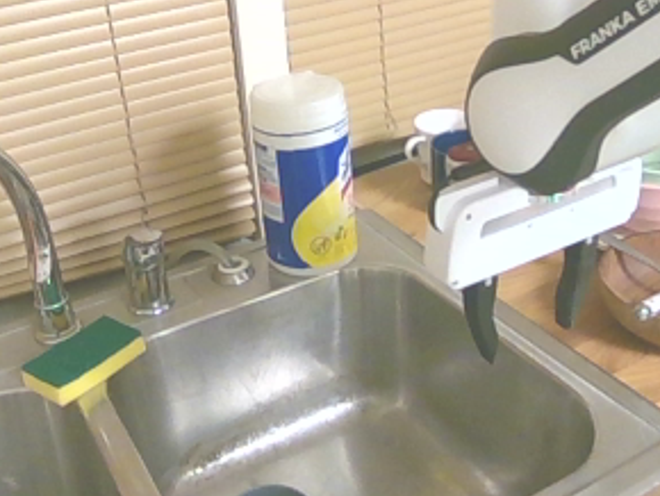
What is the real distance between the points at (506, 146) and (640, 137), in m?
0.08
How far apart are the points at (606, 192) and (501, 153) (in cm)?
23.0
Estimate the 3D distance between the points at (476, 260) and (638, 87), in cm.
25.7
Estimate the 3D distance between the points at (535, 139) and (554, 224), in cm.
21.6
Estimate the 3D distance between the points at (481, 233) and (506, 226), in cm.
2.3
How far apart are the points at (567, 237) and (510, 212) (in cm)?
7.1
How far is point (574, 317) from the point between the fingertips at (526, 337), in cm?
4.6
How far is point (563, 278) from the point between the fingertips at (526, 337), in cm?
6.1
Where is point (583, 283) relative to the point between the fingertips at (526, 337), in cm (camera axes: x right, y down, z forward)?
4.7, -4.9, -0.9
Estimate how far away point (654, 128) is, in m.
0.55
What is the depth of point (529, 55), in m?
0.52
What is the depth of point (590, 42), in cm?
48.5
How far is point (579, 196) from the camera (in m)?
0.73
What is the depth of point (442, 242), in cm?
68.1
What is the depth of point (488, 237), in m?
0.69
